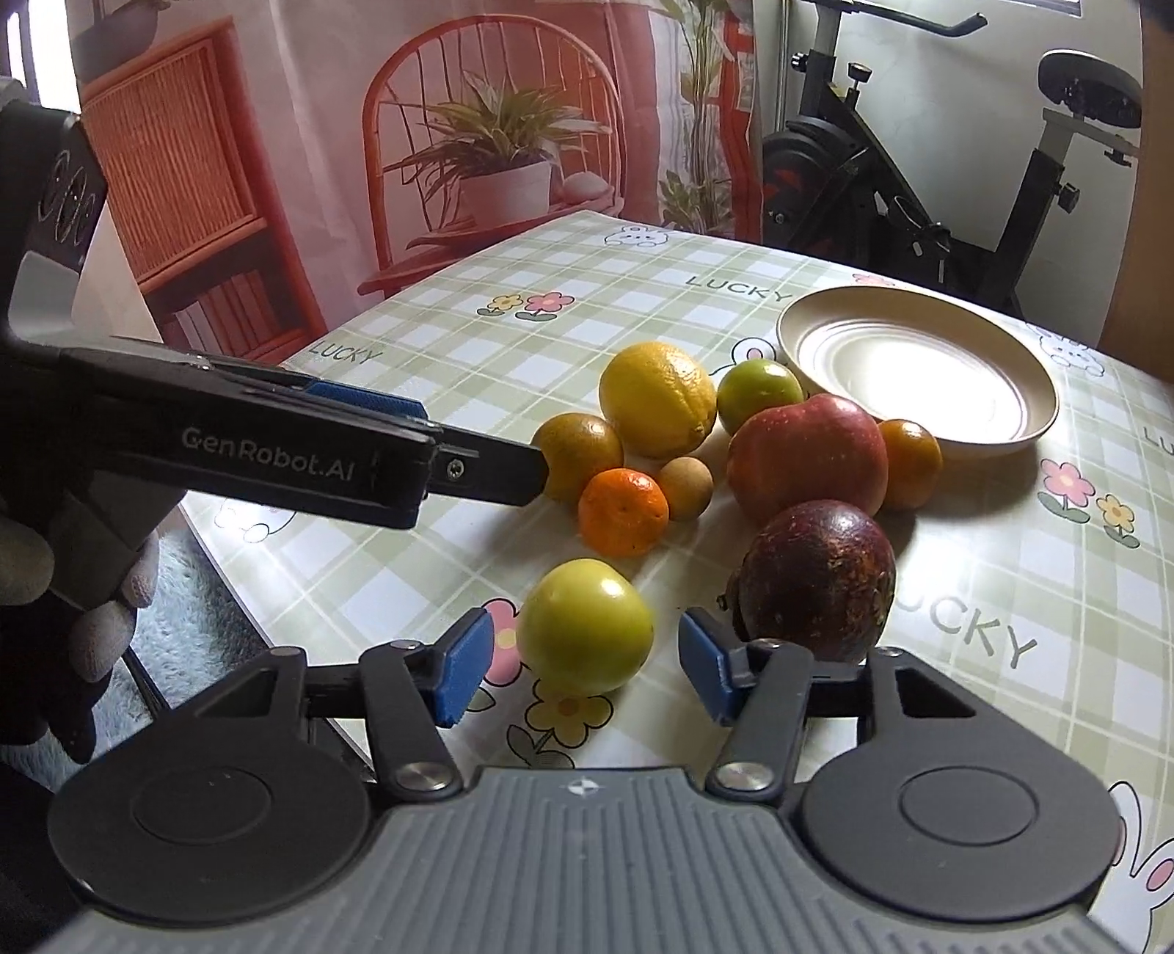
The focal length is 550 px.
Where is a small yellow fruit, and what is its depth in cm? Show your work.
Pixel: (687, 481)
Endpoints: (677, 458), (698, 517)
Size in the image = √((698 − 677)² + (517 − 458)²) = 63 px
True size ≈ 2.8 cm
Depth = focal length × true size / size in the image = 550 × 2.8 / 63 = 24.4 cm
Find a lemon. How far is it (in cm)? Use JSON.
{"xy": [658, 395], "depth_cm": 24.8}
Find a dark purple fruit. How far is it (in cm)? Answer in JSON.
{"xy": [817, 577], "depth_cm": 15.1}
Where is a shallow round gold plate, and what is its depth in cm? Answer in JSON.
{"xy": [910, 356], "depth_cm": 32.2}
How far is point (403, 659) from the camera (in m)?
0.09
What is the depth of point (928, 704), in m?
0.07
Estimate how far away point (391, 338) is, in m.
0.44
